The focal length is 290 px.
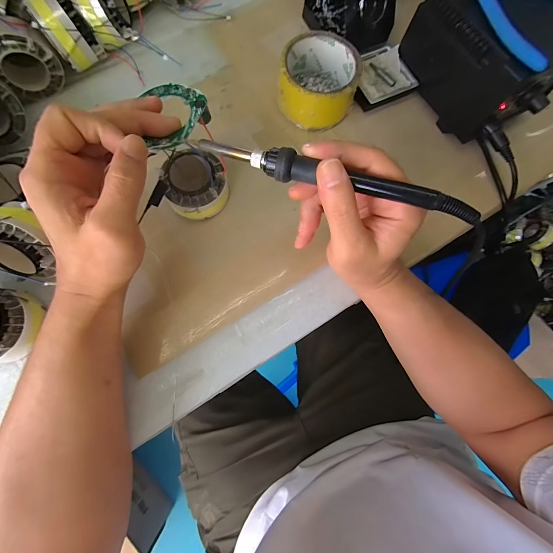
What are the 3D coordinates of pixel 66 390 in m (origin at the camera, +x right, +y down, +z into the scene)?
(-0.147, 0.080, 0.200)

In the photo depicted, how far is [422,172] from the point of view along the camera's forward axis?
32.8 centimetres

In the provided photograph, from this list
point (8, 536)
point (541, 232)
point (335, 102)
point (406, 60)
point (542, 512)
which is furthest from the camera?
point (541, 232)

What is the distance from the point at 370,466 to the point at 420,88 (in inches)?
18.19

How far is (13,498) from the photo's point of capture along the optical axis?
0.607 ft

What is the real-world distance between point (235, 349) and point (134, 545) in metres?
0.759

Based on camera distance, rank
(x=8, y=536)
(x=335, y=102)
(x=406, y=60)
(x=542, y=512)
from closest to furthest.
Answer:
1. (x=8, y=536)
2. (x=542, y=512)
3. (x=335, y=102)
4. (x=406, y=60)

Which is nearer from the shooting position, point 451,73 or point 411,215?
point 411,215

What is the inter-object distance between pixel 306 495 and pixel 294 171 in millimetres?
370

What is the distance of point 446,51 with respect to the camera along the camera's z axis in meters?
0.296

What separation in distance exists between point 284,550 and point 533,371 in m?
0.745

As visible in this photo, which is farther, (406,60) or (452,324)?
(406,60)

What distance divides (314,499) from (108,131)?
418 mm

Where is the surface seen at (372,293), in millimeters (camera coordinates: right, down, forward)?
(86, 15, 256)

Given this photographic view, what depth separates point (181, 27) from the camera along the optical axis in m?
0.358

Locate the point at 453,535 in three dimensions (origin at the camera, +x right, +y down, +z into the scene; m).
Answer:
(0.146, 0.214, 0.237)

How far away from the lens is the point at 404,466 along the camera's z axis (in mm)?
326

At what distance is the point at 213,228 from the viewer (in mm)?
309

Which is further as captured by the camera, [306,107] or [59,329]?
[306,107]

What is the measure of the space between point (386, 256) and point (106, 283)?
0.201 metres

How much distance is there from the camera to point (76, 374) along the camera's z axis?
0.202 m

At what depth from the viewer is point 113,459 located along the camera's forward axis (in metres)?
0.228

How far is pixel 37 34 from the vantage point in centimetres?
28.6
